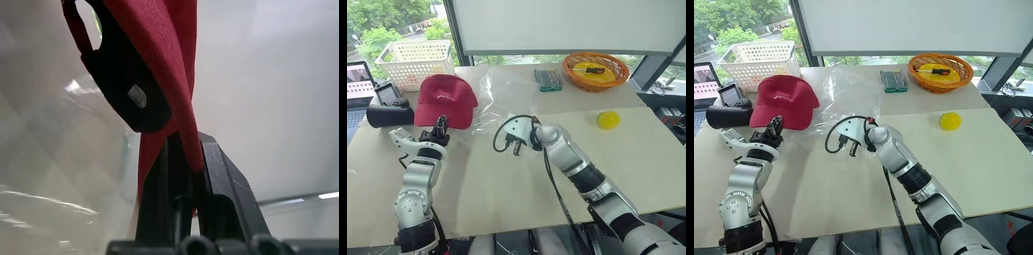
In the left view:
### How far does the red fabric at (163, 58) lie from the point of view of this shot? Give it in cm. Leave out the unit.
6.0

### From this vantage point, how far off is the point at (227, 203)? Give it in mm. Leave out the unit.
62

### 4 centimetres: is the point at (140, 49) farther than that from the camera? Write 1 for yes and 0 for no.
1

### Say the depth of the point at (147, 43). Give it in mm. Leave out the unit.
58

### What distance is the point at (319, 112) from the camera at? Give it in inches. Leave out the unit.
31.0

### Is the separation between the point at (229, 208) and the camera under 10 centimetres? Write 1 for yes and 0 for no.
1

